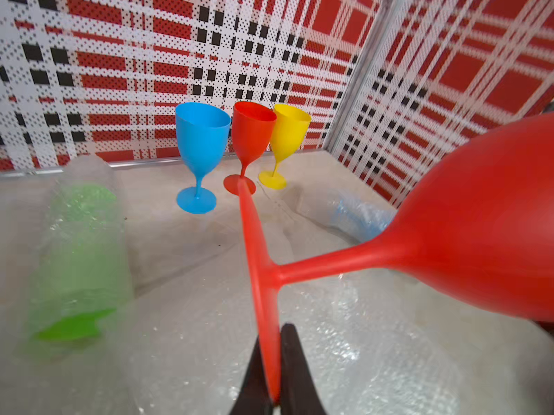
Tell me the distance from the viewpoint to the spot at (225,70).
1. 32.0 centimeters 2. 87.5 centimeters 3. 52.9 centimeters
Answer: 3
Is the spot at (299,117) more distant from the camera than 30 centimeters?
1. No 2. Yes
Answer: 2
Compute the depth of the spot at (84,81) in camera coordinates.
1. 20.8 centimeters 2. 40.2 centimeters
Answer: 2
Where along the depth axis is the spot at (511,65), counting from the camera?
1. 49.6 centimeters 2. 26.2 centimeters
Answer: 1
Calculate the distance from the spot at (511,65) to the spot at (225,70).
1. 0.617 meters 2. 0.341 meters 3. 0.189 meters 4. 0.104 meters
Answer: 1
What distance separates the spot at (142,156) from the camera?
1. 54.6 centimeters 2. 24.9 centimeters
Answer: 1
